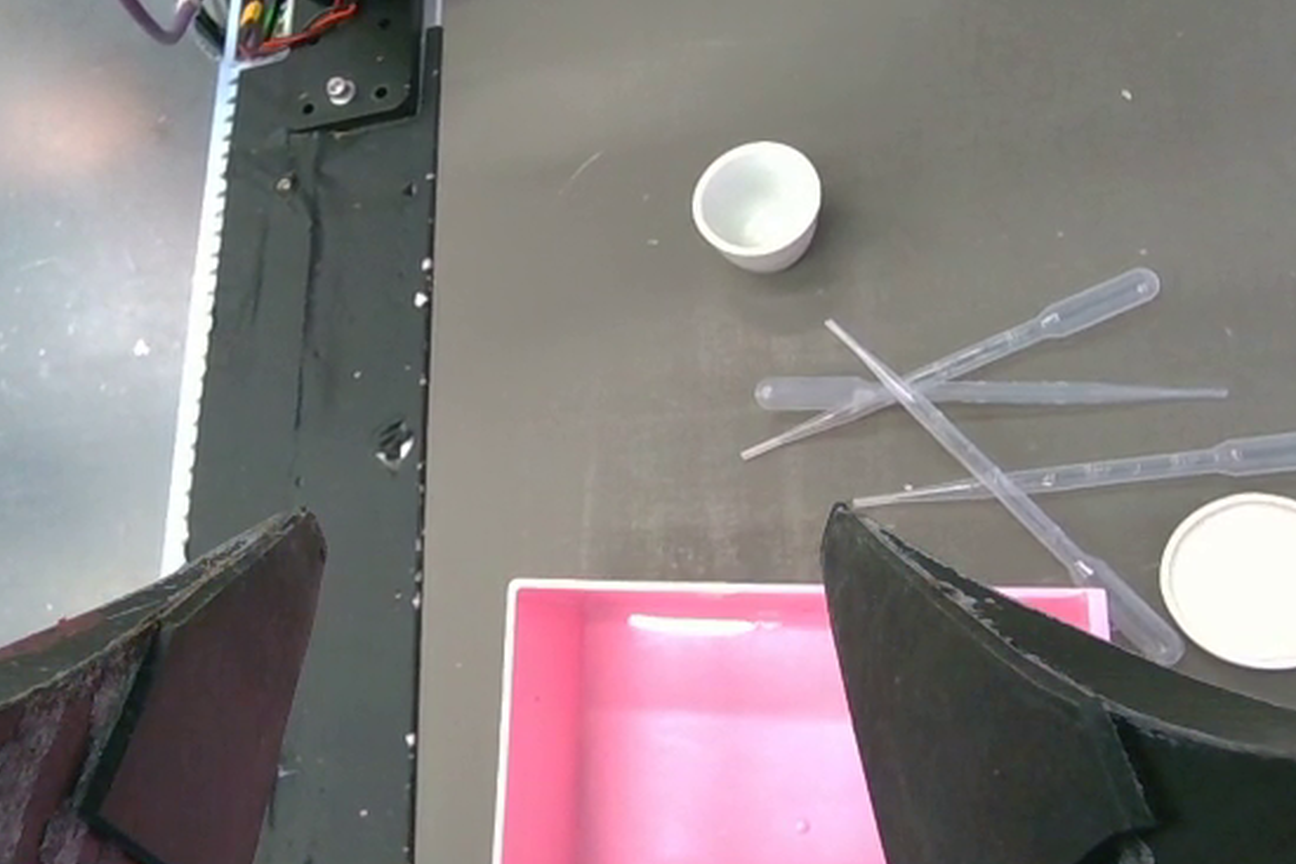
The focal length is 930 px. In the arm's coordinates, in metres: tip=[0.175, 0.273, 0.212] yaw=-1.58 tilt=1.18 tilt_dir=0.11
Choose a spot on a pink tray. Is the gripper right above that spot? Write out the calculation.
Pink tray: at (684, 827)
Spot straight below the gripper: (720, 617)
Error right in the picture ≈ -0.019 m
Error up in the picture ≈ -0.069 m
Picture right, in the arm's axes = (cos(yaw), sin(yaw)) = (cos(-1.58), sin(-1.58)) = (-0.009, -1.000)
Picture up, in the arm's axes = (-sin(yaw), cos(yaw)) = (1.000, -0.009)
Move = error right × picture right + error up × picture up = -0.019 × (-0.009, -1.000) + (-0.069) × (1.000, -0.009) = (-0.069, 0.020) m
Goal = tip + move = (0.175, 0.273) + (-0.069, 0.020) = (0.106, 0.293) m
Length of the move = √((-0.069)² + 0.020²) = 0.072 m
Lined up (within 0.02 m)? 0.072 ≥ 0.02, so no
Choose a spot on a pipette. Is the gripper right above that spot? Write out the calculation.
Pipette: at (1136, 617)
Spot straight below the gripper: (720, 617)
Error right in the picture ≈ 0.131 m
Error up in the picture ≈ -0.002 m
Picture right, in the arm's axes = (cos(yaw), sin(yaw)) = (cos(-1.58), sin(-1.58)) = (-0.009, -1.000)
Picture up, in the arm's axes = (-sin(yaw), cos(yaw)) = (1.000, -0.009)
Move = error right × picture right + error up × picture up = 0.131 × (-0.009, -1.000) + (-0.002) × (1.000, -0.009) = (-0.003, -0.131) m
Goal = tip + move = (0.175, 0.273) + (-0.003, -0.131) = (0.172, 0.142) m
Length of the move = √((-0.003)² + (-0.131)²) = 0.131 m
Lined up (within 0.02 m)? 0.131 ≥ 0.02, so no
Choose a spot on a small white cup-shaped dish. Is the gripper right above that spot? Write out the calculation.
Small white cup-shaped dish: at (759, 194)
Spot straight below the gripper: (720, 617)
Error right in the picture ≈ 0.021 m
Error up in the picture ≈ 0.158 m
Picture right, in the arm's axes = (cos(yaw), sin(yaw)) = (cos(-1.58), sin(-1.58)) = (-0.009, -1.000)
Picture up, in the arm's axes = (-sin(yaw), cos(yaw)) = (1.000, -0.009)
Move = error right × picture right + error up × picture up = 0.021 × (-0.009, -1.000) + 0.158 × (1.000, -0.009) = (0.158, -0.022) m
Goal = tip + move = (0.175, 0.273) + (0.158, -0.022) = (0.333, 0.251) m
Length of the move = √(0.158² + (-0.022)²) = 0.160 m
Lined up (within 0.02 m)? 0.160 ≥ 0.02, so no
